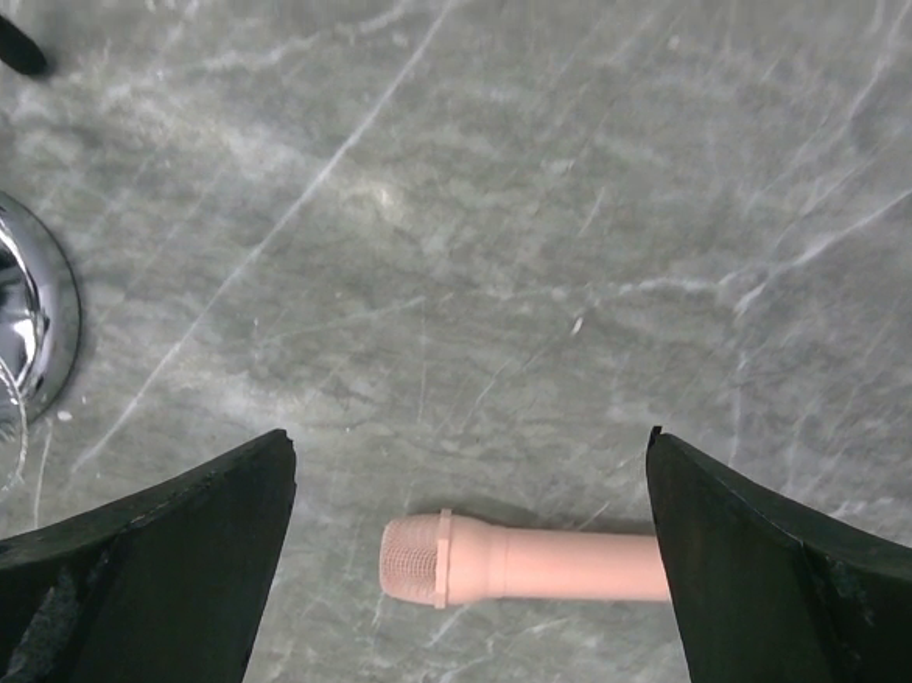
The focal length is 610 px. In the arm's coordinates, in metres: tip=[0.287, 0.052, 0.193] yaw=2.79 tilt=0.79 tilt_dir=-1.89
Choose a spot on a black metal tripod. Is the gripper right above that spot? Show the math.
Black metal tripod: at (17, 50)
Spot straight below the gripper: (498, 375)
Offset right in the image ≈ -0.241 m
Offset up in the image ≈ 0.165 m
Image right, in the arm's axes = (cos(yaw), sin(yaw)) = (cos(2.79), sin(2.79)) = (-0.939, 0.344)
Image up, in the arm's axes = (-sin(yaw), cos(yaw)) = (-0.344, -0.939)
Move = offset right × image right + offset up × image up = -0.241 × (-0.939, 0.344) + 0.165 × (-0.344, -0.939) = (0.170, -0.238) m
New position = tip + move = (0.287, 0.052) + (0.170, -0.238) = (0.457, -0.186) m
Distance to move = √(0.170² + (-0.238)²) = 0.292 m
Lined up (within 0.02 m)? 0.292 ≥ 0.02, so no
